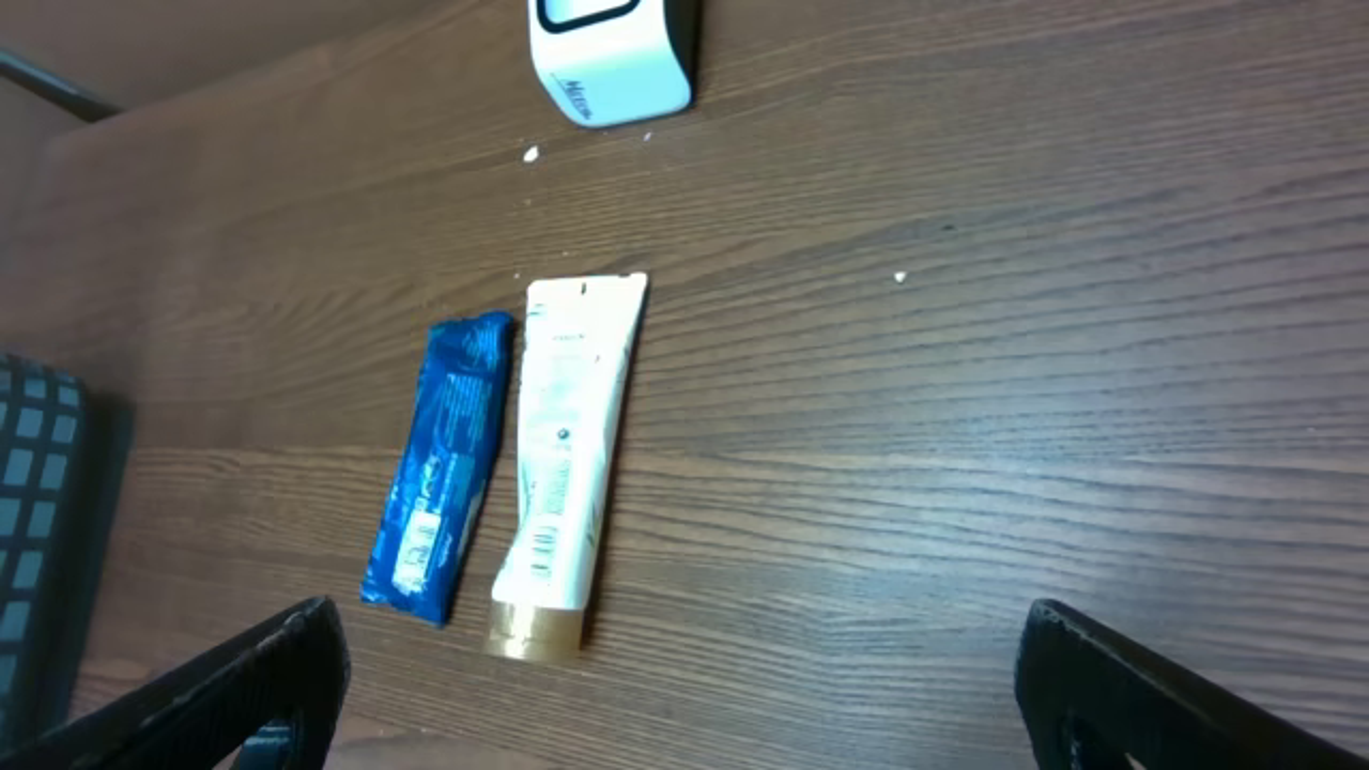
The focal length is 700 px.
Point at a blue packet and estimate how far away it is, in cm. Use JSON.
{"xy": [439, 482], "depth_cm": 39.3}
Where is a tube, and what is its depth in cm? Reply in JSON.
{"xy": [582, 309], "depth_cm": 40.5}
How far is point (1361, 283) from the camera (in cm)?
26.6
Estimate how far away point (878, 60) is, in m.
0.381
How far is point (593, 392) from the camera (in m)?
0.371
